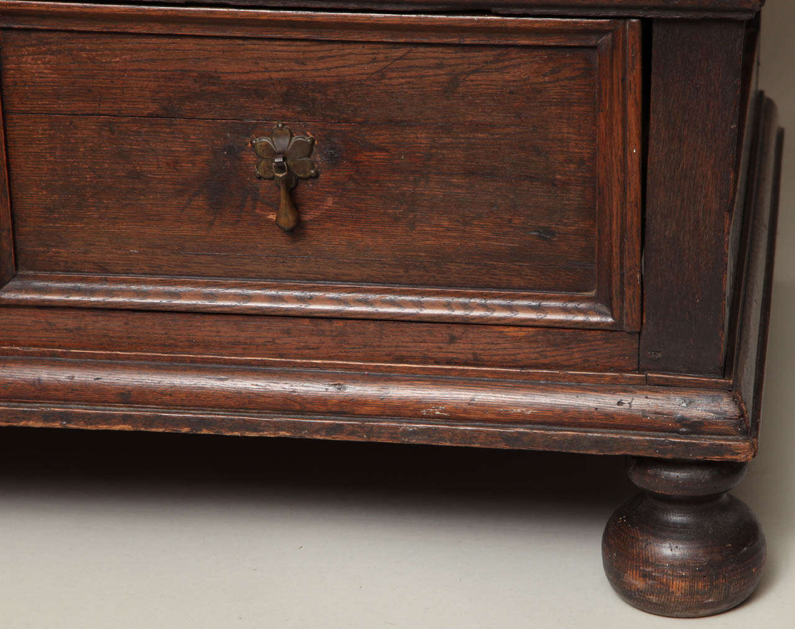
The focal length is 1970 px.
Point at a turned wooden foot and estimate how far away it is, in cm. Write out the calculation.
Position in the image: (683, 540)
Edges: (670, 462), (695, 615)
Size in the image = sqrt((695 - 670)^2 + (615 - 462)^2) = 155 px
True size ≈ 11.9 cm
Distance from the camera = focal length * true size / size in the image = 1970 * 11.9 / 155 = 151.2 cm
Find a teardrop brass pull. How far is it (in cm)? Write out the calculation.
Position in the image: (286, 168)
Edges: (282, 122), (289, 232)
Size in the image = sqrt((289 - 282)^2 + (232 - 122)^2) = 110 px
True size ≈ 8.4 cm
Distance from the camera = focal length * true size / size in the image = 1970 * 8.4 / 110 = 150.4 cm
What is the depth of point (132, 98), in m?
1.514
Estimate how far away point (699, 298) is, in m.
1.489
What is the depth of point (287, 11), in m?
1.466
